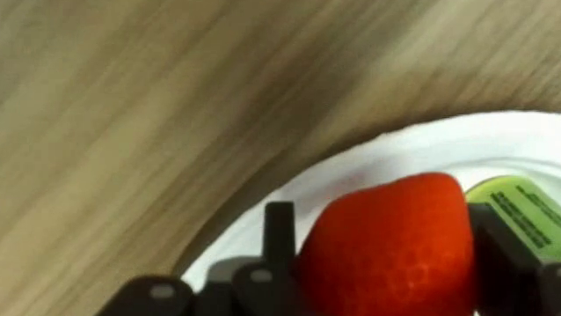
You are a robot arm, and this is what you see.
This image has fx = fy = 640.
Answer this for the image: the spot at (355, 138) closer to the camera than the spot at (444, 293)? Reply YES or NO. NO
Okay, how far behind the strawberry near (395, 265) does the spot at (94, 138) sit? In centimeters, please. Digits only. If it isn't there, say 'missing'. 4.1
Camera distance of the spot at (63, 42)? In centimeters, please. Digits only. 16.6
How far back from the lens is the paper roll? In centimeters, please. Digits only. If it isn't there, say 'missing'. missing
